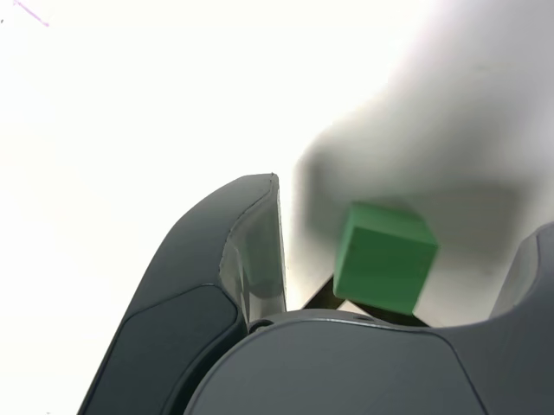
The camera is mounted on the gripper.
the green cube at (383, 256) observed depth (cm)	15.8
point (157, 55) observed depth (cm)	18.2
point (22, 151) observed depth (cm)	21.9
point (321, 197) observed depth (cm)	19.4
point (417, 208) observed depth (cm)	18.7
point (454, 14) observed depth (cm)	15.3
